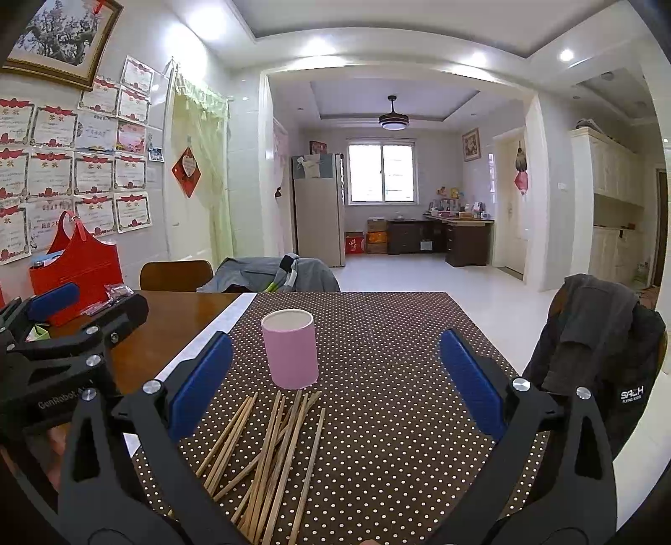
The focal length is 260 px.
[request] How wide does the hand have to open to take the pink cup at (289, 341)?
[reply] approximately 6.8 cm
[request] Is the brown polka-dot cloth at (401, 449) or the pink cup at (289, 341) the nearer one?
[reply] the brown polka-dot cloth
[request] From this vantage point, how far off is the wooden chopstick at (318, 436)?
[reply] approximately 26.1 cm
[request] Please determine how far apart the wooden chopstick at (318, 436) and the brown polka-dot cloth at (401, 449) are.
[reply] approximately 10.1 cm
